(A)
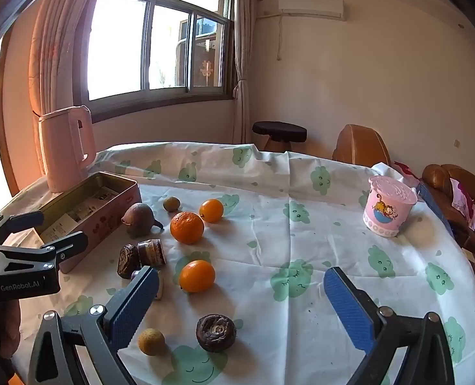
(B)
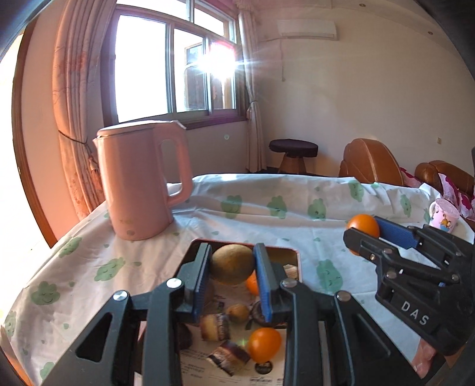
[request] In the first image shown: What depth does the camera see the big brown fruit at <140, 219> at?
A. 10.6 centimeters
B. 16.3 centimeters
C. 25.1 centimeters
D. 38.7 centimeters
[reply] C
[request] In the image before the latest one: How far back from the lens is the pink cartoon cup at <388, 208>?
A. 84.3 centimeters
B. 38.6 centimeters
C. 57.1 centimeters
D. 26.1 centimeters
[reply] D
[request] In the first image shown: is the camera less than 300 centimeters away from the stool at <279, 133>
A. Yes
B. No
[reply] A
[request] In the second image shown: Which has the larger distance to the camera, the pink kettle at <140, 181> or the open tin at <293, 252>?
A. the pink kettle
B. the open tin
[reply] A
